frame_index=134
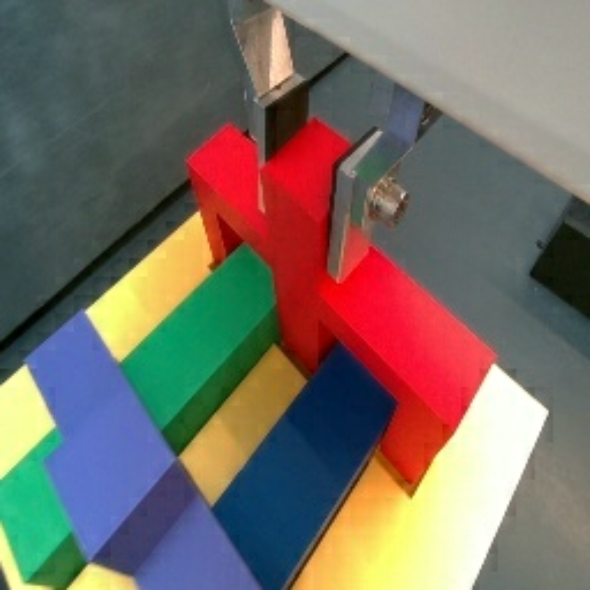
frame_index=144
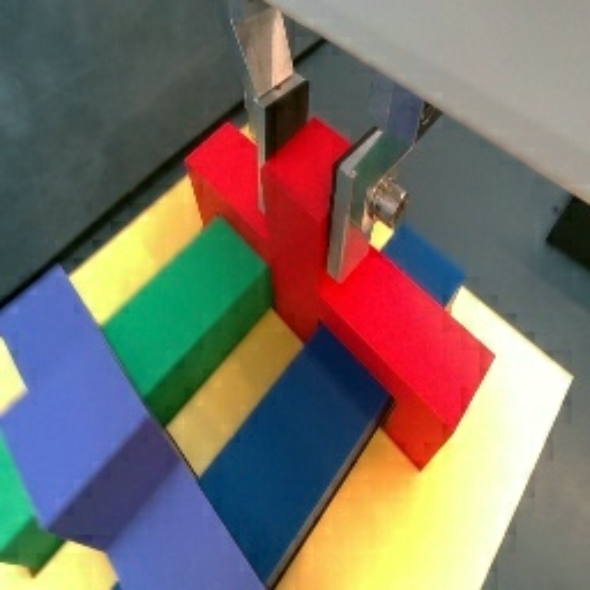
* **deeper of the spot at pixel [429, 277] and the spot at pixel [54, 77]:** The spot at pixel [54, 77].
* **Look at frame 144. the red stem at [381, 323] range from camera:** 5.7 inches.
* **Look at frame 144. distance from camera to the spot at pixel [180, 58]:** 12.7 inches.
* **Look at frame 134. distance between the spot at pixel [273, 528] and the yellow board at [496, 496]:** 4.4 inches.
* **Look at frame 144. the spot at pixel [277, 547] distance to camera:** 4.9 inches.
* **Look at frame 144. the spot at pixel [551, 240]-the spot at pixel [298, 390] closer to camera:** The spot at pixel [298, 390].
